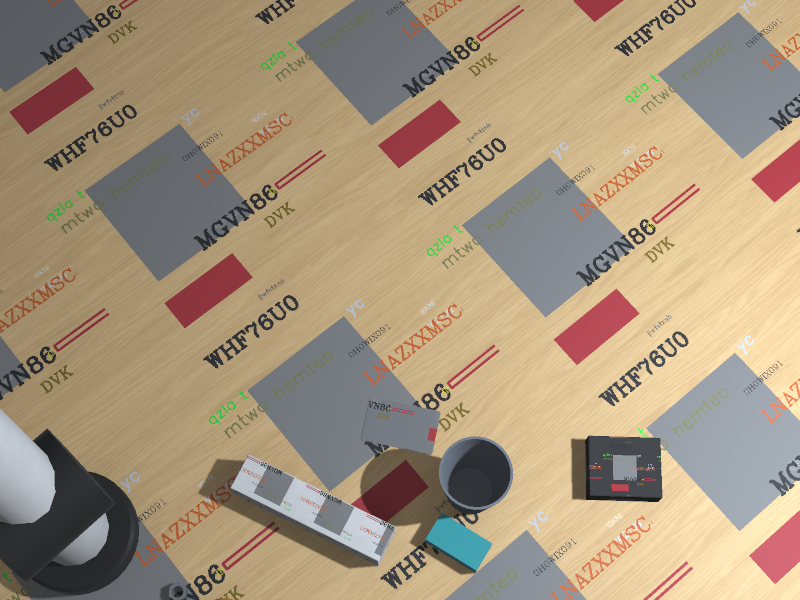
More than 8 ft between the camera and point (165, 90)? No.
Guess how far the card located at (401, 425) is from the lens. Roughly 5.1 ft.
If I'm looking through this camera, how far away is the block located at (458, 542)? Roughly 4.8 ft.
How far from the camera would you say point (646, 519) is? Roughly 5.0 ft.
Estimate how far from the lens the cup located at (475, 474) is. Roughly 5.0 ft.
